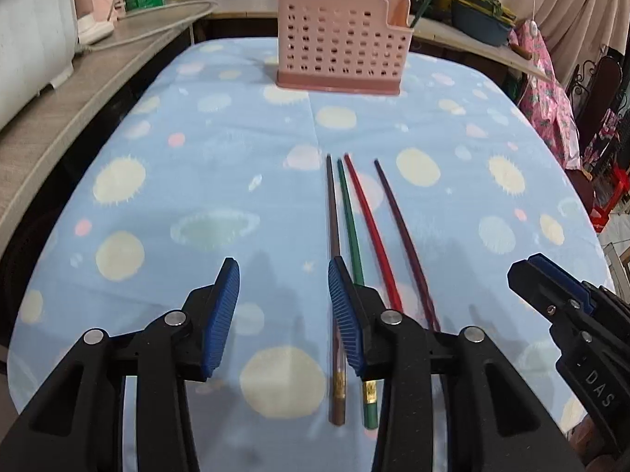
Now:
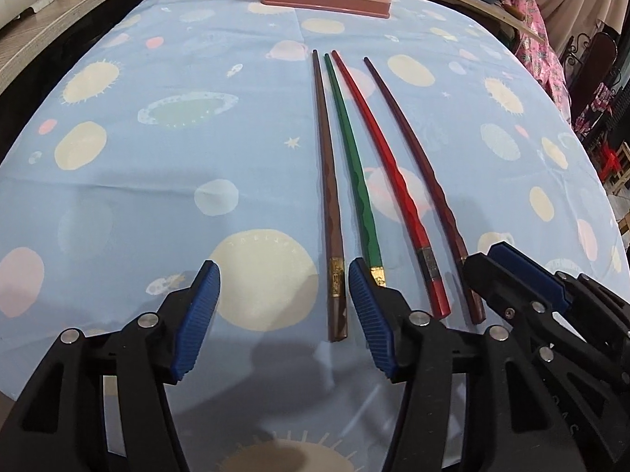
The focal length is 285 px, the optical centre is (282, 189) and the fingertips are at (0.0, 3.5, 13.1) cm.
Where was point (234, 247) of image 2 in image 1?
[258, 359]
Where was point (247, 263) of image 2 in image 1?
[267, 370]
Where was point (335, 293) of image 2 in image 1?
[338, 395]
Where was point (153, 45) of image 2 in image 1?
[176, 143]
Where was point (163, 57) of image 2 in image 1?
[187, 159]
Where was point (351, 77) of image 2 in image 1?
[361, 187]
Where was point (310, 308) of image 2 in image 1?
[317, 405]
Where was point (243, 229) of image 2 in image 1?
[267, 347]
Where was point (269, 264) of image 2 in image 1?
[288, 373]
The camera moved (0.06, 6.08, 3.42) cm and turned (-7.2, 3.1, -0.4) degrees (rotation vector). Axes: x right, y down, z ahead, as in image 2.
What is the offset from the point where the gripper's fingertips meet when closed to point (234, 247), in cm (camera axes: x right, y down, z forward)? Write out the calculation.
Same point in image 1: (258, 359)
Lens distortion: too large to triangulate
Depth by eye ~ 13.7 cm
Right of the camera = (x - centre x) * depth / focal length = (234 - 282) * 13.7 / 285 = -2.3 cm
Down from the camera = (y - centre y) * depth / focal length = (247 - 189) * 13.7 / 285 = 2.8 cm
From the fingertips = (right, down, depth) - fingertips = (-2.3, 2.8, 13.7) - (0.0, 3.5, 13.1) = (-2.3, -0.7, 0.6) cm
Between the fingers? maybe
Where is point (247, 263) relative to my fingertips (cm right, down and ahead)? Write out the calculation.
Same point in image 1: (267, 370)
Lens distortion: too large to triangulate
Depth by eye ~ 13.3 cm
Right of the camera ~ -1.7 cm
Down from the camera ~ 3.6 cm
From the fingertips = (right, down, depth) - fingertips = (-1.7, 3.6, 13.3) - (0.0, 3.5, 13.1) = (-1.7, 0.1, 0.2) cm
Between the fingers? yes
